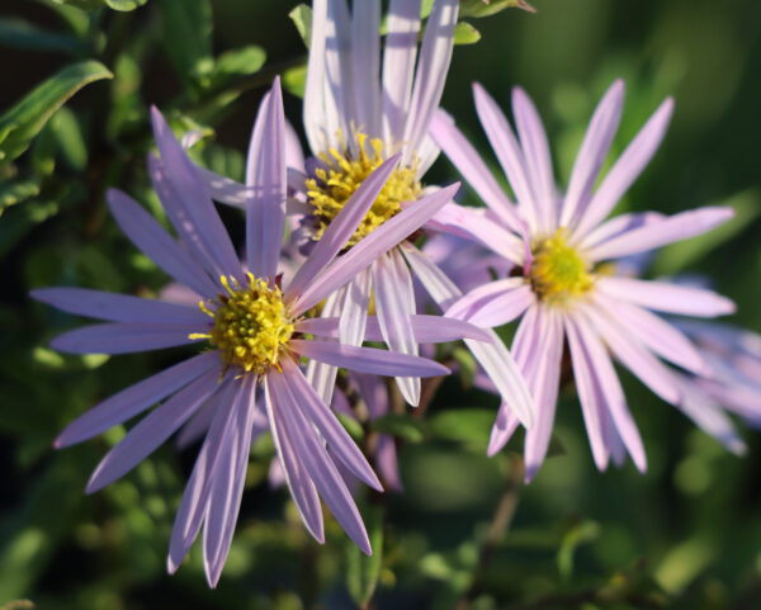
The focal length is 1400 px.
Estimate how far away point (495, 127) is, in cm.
11.4
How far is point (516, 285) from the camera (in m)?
0.115
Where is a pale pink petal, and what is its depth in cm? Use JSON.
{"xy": [228, 485], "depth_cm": 10.4}
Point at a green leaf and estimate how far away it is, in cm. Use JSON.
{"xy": [364, 563], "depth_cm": 11.2}
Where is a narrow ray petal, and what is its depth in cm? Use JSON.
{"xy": [266, 187], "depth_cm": 10.8}
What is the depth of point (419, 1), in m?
0.108
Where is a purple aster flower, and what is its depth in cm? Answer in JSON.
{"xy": [242, 340], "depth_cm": 10.8}
